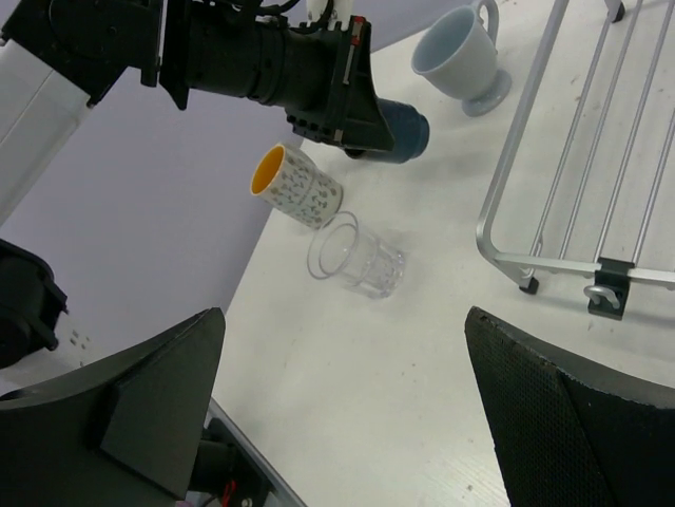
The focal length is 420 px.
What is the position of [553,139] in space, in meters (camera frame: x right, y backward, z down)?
(0.206, -0.409, -0.119)

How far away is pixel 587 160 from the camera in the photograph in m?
0.37

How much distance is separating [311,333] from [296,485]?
188 mm

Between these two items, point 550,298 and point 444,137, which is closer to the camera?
point 550,298

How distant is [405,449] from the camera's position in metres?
0.39

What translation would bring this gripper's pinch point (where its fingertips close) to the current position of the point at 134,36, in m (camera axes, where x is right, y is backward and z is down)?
(-0.126, -0.098, -0.153)

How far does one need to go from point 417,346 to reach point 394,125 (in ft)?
0.74

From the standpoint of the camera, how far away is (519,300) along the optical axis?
36.8 centimetres

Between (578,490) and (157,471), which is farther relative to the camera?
(157,471)

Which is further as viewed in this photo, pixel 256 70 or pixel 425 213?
pixel 425 213

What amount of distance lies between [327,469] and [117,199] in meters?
0.56

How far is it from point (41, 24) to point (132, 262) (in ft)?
1.83

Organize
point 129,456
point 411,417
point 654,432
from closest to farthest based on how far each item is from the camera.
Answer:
1. point 654,432
2. point 129,456
3. point 411,417

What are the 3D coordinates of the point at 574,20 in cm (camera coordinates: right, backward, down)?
(25.1, -45.0, -26.3)

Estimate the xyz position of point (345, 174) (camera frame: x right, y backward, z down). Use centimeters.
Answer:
(-0.1, -68.2, -14.0)

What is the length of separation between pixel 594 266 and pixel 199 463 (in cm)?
50.0

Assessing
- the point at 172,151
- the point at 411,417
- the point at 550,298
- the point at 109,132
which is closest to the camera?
the point at 550,298

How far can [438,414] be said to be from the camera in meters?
0.38

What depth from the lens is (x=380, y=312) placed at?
49.3 cm

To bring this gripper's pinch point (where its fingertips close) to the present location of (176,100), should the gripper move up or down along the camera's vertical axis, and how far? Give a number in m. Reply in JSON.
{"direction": "up", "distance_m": 0.131}

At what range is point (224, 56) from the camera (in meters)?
0.28

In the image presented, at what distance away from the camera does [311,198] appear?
62.1 centimetres

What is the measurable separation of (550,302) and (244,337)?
0.52 metres

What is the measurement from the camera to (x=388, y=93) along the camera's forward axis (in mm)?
685

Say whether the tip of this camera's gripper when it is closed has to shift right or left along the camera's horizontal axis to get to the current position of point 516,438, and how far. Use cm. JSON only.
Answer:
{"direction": "right", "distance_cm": 4.5}

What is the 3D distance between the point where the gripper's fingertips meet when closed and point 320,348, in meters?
0.41

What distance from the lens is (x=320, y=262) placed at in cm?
48.4
